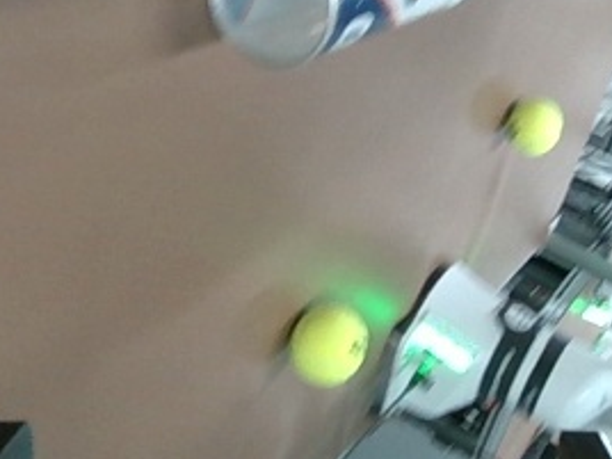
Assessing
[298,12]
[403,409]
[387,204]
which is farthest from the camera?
[403,409]

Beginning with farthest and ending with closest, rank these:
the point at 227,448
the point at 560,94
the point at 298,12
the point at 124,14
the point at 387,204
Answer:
the point at 560,94
the point at 387,204
the point at 227,448
the point at 298,12
the point at 124,14

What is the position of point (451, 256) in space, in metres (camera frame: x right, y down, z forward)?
(0.192, 0.035, 1.169)

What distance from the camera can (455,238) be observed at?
1.14 m

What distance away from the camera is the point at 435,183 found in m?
0.95

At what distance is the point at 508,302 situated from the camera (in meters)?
1.12

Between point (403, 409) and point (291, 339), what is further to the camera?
point (403, 409)

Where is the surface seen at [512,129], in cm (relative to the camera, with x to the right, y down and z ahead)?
(26.0, -12.7, 109.6)

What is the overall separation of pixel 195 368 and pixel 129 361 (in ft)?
0.31

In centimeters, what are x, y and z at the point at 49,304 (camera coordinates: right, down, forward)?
(-13.3, 3.8, 47.2)

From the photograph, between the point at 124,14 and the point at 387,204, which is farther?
the point at 387,204

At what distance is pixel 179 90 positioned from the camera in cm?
47.8

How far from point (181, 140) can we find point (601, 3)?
3.100ft

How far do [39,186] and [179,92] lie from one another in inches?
3.80

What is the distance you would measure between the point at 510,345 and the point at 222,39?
708 millimetres

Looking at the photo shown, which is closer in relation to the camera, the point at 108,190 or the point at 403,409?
the point at 108,190

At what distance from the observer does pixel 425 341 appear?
1.10 m

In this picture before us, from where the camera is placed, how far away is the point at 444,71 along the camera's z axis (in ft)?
2.67

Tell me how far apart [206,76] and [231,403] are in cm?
34.0

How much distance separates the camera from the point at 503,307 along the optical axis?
111.7cm

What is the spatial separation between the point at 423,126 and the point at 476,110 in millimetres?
148

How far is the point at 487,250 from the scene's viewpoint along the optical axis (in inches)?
52.29

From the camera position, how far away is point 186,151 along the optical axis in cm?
51.3
